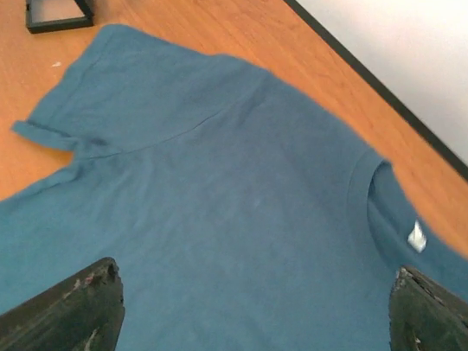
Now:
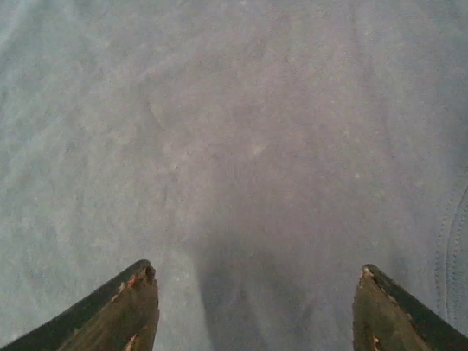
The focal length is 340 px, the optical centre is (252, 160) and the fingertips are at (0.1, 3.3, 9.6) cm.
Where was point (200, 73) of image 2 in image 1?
[224, 179]
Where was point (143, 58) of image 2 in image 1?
[201, 179]
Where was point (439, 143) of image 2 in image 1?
[329, 181]
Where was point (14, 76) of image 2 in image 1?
[152, 200]
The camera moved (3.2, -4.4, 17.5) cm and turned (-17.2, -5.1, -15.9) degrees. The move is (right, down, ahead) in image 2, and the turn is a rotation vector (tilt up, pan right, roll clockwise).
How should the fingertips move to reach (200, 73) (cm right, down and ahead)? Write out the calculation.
Match in image 1: (224, 179)
Lens distortion: small
With the camera's turn undone = (224, 179) rotated by (17.2, 5.1, 15.9) degrees = (264, 72)
Disparity in x = 264 - 200 = 64 px
Pixels from centre = 264 - 252 = 12 px
Depth = (focal length * move right - pixels from centre * move ahead) / disparity = (340 * 3.2 - 12 * 17.5) / 64 = (1088 - 210) / 64 = 878 / 64 = 13.7 cm
Right of the camera = (x - centre x) * depth / focal length = (200 - 252) * 13.7 / 340 = -2.1 cm
Down from the camera = (y - centre y) * depth / focal length = (73 - 160) * 13.7 / 340 = -3.5 cm
Offset = (right, down, depth) - fingertips = (-2.1, -3.5, 13.7) - (0.1, 3.3, 9.6) = (-2.2, -6.8, 4.1) cm
Between the fingers? no
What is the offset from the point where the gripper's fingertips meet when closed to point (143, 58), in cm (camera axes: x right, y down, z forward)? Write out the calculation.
Match in image 1: (201, 179)
Lens distortion: small
With the camera's turn undone = (201, 179) rotated by (17.2, 5.1, 15.9) degrees = (241, 66)
Disparity in x = 241 - 143 = 98 px
Pixels from centre = 241 - 252 = -11 px
Depth = (focal length * move right - pixels from centre * move ahead) / disparity = (340 * 3.2 - (-11) * 17.5) / 98 = (1088 - (-192.5)) / 98 = 1280.5 / 98 = 13.1 cm
Right of the camera = (x - centre x) * depth / focal length = (143 - 252) * 13.1 / 340 = -4.2 cm
Down from the camera = (y - centre y) * depth / focal length = (58 - 160) * 13.1 / 340 = -3.9 cm
Offset = (right, down, depth) - fingertips = (-4.2, -3.9, 13.1) - (0.1, 3.3, 9.6) = (-4.3, -7.2, 3.5) cm
Between the fingers? no
